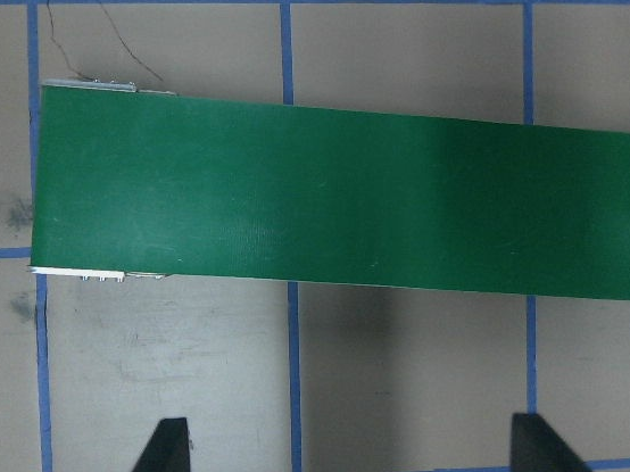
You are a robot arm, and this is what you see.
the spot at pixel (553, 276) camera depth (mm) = 471
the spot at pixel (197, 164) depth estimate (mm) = 442
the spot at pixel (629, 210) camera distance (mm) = 478
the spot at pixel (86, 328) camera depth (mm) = 507
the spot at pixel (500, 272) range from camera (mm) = 466
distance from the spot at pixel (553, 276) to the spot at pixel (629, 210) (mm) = 93
